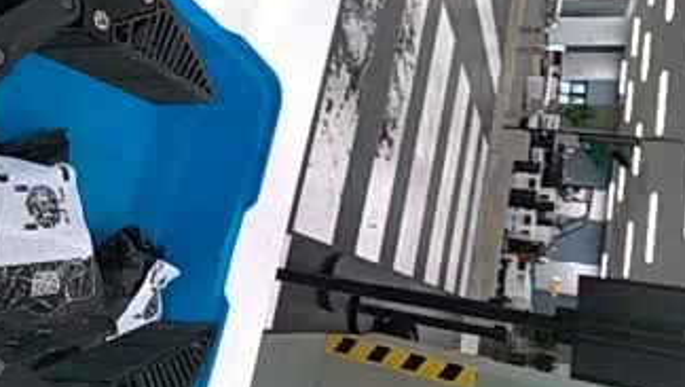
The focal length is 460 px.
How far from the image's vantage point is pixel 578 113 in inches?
380.84

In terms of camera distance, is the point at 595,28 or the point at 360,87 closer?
the point at 360,87

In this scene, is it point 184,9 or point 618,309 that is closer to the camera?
point 184,9

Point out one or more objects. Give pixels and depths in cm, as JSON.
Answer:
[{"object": "packets", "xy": [45, 295], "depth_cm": 28.6}]

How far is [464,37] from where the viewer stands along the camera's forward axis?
450.1cm

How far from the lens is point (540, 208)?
30.423 ft

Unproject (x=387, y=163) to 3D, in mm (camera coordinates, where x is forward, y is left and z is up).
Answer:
(3011, -302, 192)

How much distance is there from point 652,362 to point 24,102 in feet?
5.336

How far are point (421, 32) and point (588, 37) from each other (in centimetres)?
832.7

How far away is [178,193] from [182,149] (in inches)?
1.58

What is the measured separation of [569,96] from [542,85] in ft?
4.823

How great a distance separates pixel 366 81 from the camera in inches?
101.72

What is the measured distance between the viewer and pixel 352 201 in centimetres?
258.1

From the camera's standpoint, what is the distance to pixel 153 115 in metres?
0.404

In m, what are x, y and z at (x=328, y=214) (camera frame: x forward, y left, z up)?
(2.354, 0.066, -0.110)

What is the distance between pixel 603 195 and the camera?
362.89 inches

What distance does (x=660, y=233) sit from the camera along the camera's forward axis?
7.026 metres

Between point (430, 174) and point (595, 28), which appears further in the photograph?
point (595, 28)
